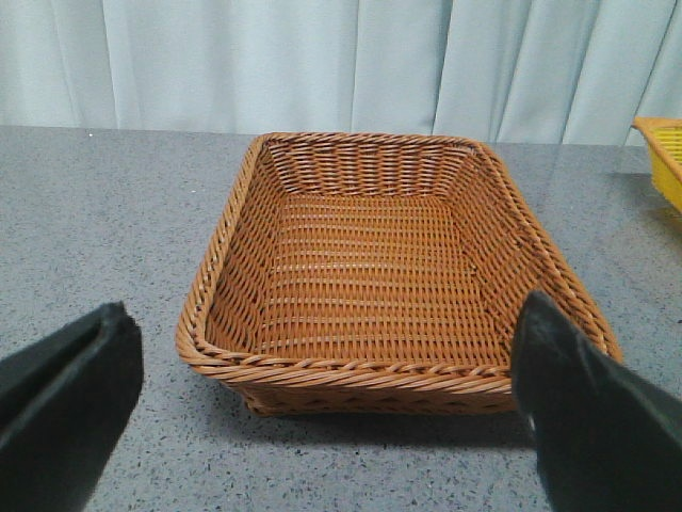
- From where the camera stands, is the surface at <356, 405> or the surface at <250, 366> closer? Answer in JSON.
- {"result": "surface at <250, 366>"}
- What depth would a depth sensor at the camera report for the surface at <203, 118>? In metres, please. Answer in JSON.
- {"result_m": 0.707}
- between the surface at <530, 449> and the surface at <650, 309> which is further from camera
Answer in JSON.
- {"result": "surface at <650, 309>"}
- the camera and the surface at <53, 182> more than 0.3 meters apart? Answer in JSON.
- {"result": true}
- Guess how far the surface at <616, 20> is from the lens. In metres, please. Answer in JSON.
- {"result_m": 0.658}
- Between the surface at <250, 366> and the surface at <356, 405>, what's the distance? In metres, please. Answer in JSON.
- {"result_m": 0.076}
